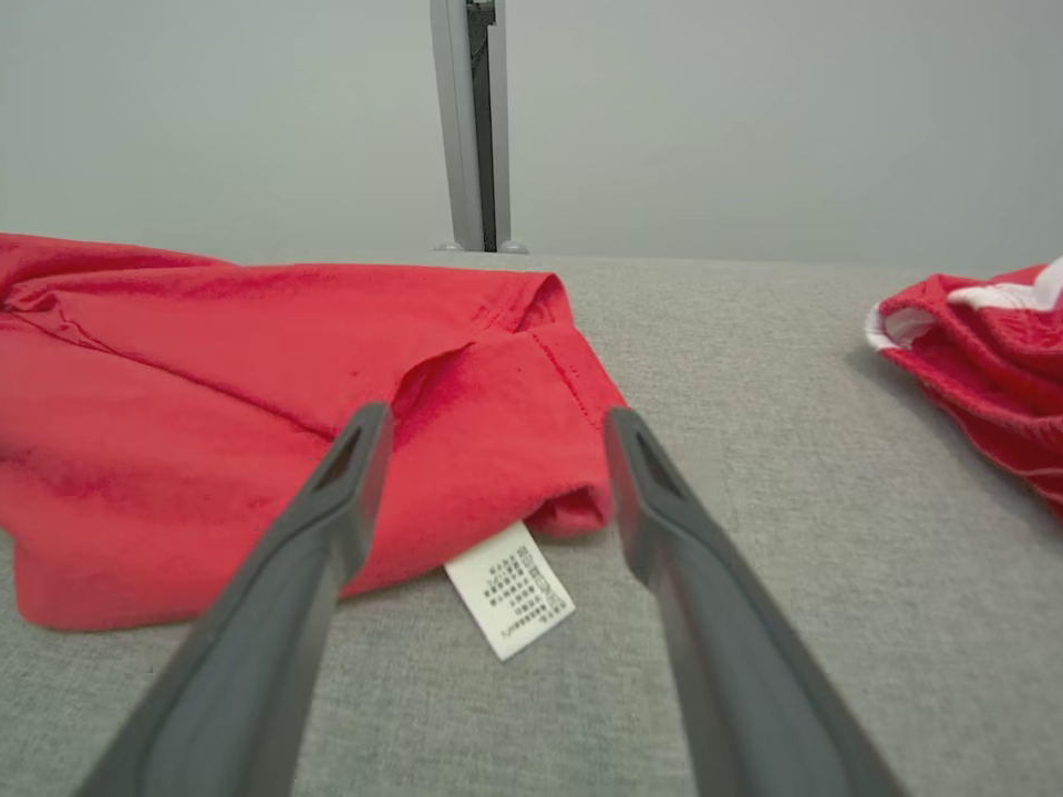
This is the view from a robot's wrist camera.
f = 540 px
Operator: Of the right or left border of the picture, which does the red cloth at x=240, y=376 sit nearer to?
Robot: Left
Operator: Right or left: which direction should I push the red cloth at x=240, y=376 to widen its gap from the photo's centre line?
Robot: Left
